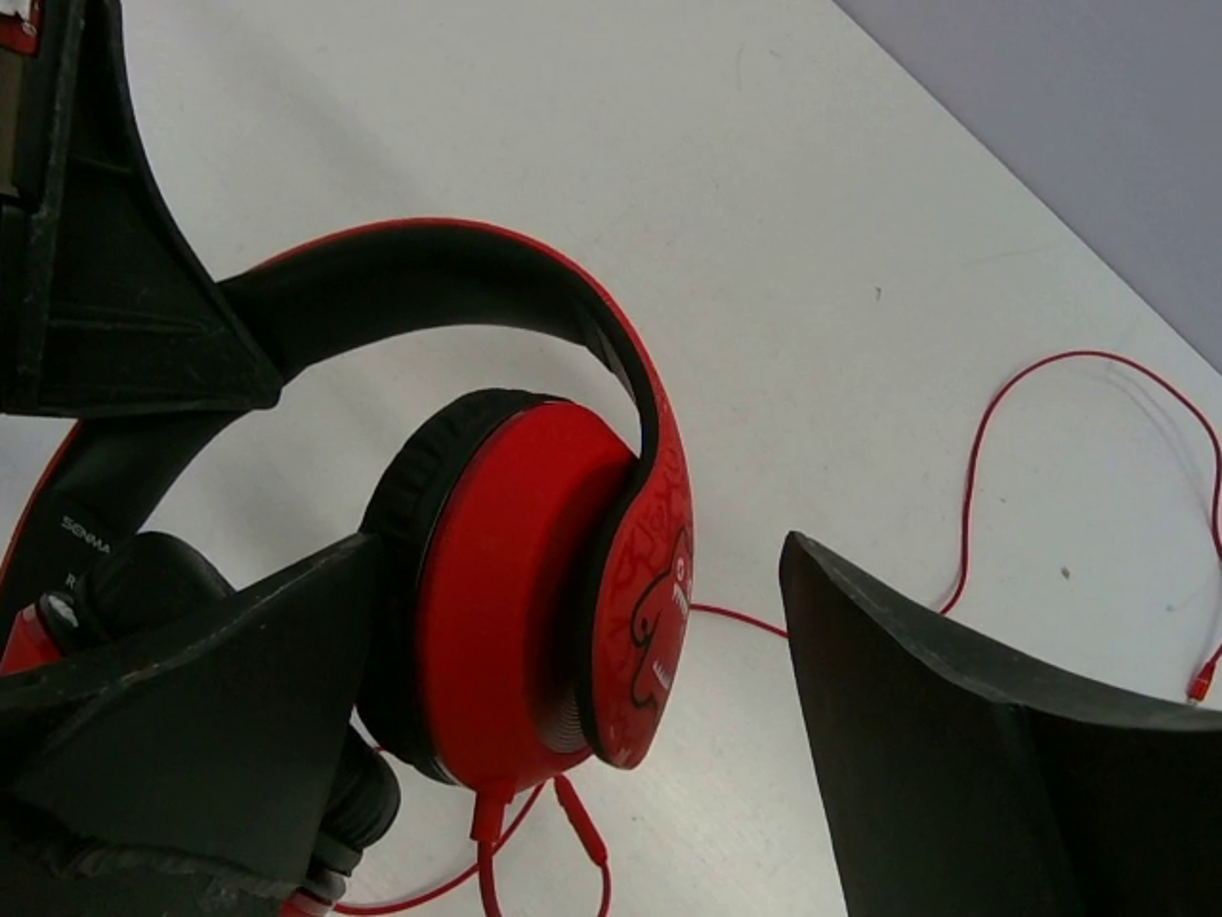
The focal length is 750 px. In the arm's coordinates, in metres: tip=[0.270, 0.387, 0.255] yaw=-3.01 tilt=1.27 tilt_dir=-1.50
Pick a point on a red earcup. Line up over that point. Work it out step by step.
Red earcup: pixel (518, 575)
Where the gripper would land: (580, 553)
Error right in the picture ≈ -0.012 m
Error up in the picture ≈ -0.006 m
Picture right, in the arm's axes = (cos(yaw), sin(yaw)) = (cos(-3.01), sin(-3.01)) = (-0.991, -0.131)
Picture up, in the arm's axes = (-sin(yaw), cos(yaw)) = (0.131, -0.991)
Move = error right · picture right + error up · picture up = -0.012 · (-0.991, -0.131) + (-0.006) · (0.131, -0.991) = (0.011, 0.008) m
Goal = tip + move = (0.270, 0.387) + (0.011, 0.008) = (0.281, 0.395) m
Distance to move = √(0.011² + 0.008²) = 0.014 m
Already lined up (within 0.02 m)? 0.014 < 0.02, so yes
